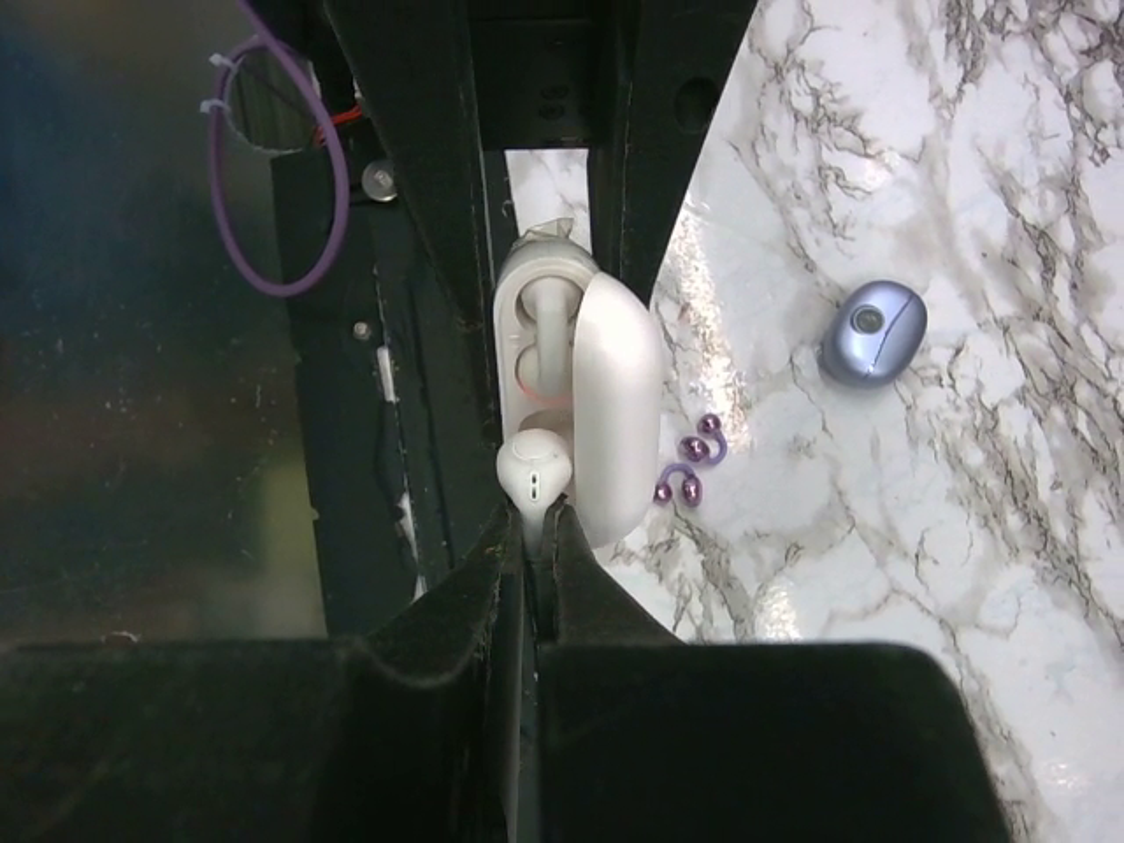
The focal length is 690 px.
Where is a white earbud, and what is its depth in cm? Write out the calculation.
Location: (534, 468)
Endpoints: (508, 496), (571, 466)
Apparent size = √((571 − 508)² + (496 − 466)²) = 70 px
Real size ≈ 1.4 cm
Distance from the camera = focal length × real size ÷ apparent size = 690 × 1.4 ÷ 70 = 13.8 cm
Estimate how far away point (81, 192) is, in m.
0.478
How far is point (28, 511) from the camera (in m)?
0.447
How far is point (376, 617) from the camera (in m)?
0.412
